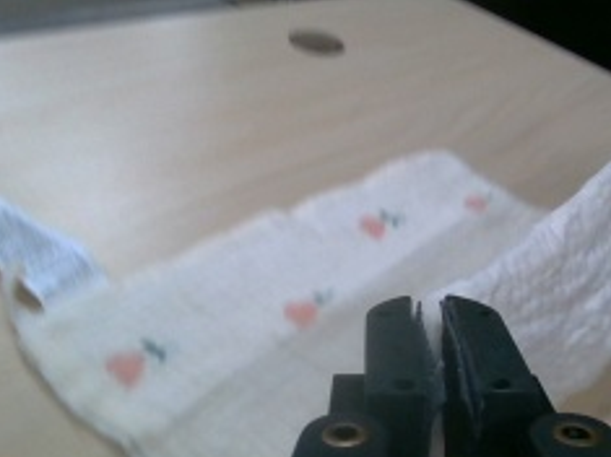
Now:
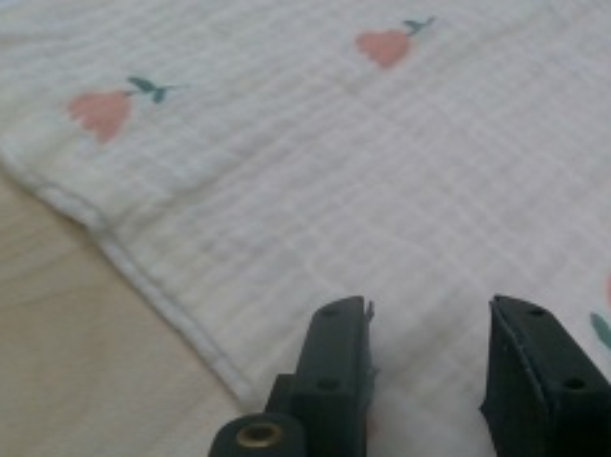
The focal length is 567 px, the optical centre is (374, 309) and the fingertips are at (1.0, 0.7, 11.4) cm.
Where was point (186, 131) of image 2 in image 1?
[179, 380]
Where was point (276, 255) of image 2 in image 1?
out of view
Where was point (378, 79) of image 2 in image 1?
[297, 336]
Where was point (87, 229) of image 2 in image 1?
[123, 449]
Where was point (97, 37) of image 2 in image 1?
[123, 320]
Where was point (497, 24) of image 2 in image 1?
[373, 293]
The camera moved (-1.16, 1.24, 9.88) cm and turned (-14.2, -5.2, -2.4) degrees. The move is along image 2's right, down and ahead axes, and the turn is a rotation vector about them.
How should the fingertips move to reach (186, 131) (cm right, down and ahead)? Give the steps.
Match in image 1: (179, 380)
Lens distortion: small
Corrected for the turn = (179, 380) rotated by (14.2, 5.2, 2.4) degrees = (235, 232)
Parallax in y = 232 - 131 = 101 px
Pixels from centre = 232 - 309 = -77 px
Depth = (focal length * move down - pixels from centre * move ahead) / parallax = (567 * 1.24 - (-77) * 9.88) / 101 = (703.08 - (-760.76)) / 101 = 1463.84 / 101 = 14.5 cm
Right of the camera = (x - centre x) * depth / focal length = (186 - 374) * 14.5 / 567 = -4.8 cm
Down from the camera = (y - centre y) * depth / focal length = (131 - 309) * 14.5 / 567 = -4.6 cm
From the fingertips = (right, down, depth) - fingertips = (-4.8, -4.6, 14.5) - (1.0, 0.7, 11.4) = (-5.8, -5.3, 3.1) cm
Between the fingers? no
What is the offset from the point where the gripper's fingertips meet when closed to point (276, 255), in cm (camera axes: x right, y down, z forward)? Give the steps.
Match in image 1: out of view, so can't triangulate
Estimated depth ~ 12.9 cm
Right of the camera = (x - centre x) * depth / focal length = (276 - 374) * 12.9 / 567 = -2.2 cm
Down from the camera = (y - centre y) * depth / focal length = (255 - 309) * 12.9 / 567 = -1.2 cm
From the fingertips = (right, down, depth) - fingertips = (-2.2, -1.2, 12.9) - (1.0, 0.7, 11.4) = (-3.2, -1.9, 1.5) cm
Between the fingers? no
